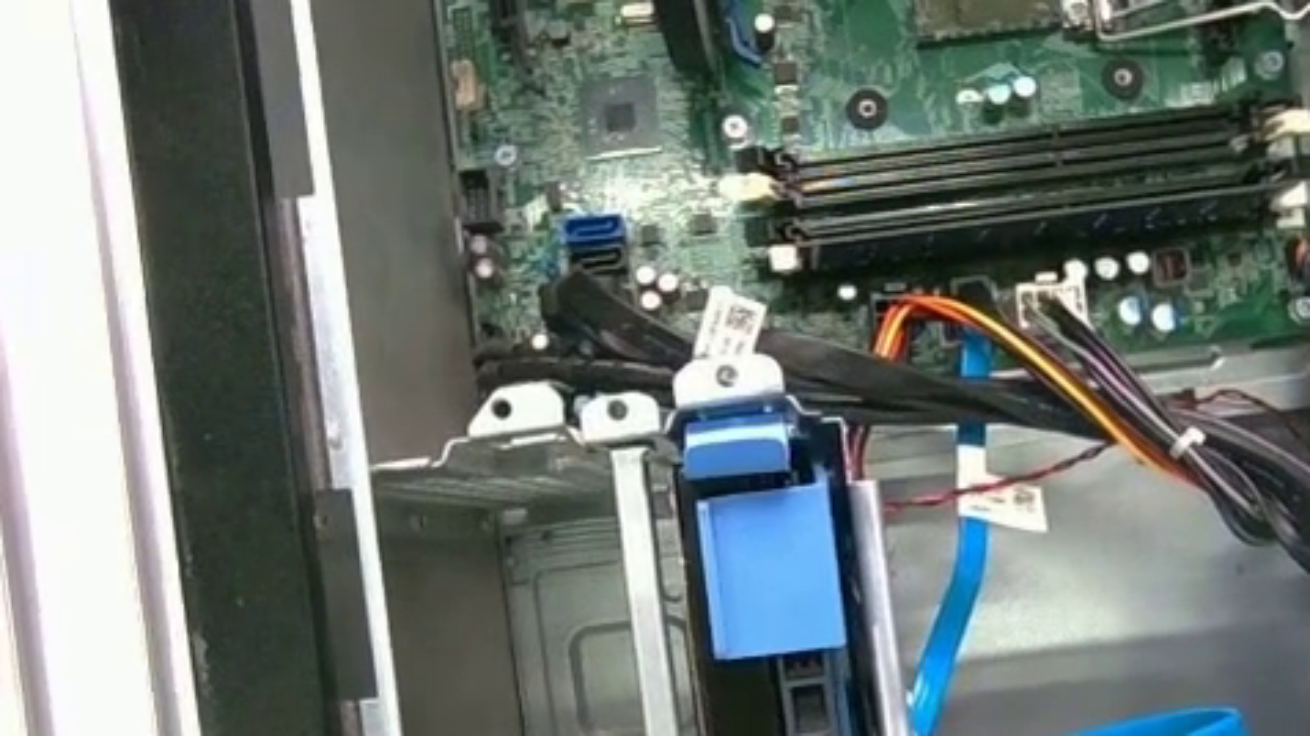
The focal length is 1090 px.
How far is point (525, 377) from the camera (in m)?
0.269
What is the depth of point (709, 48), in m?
0.277
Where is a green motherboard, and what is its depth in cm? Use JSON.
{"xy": [885, 1], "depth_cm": 31.5}
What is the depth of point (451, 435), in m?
0.262
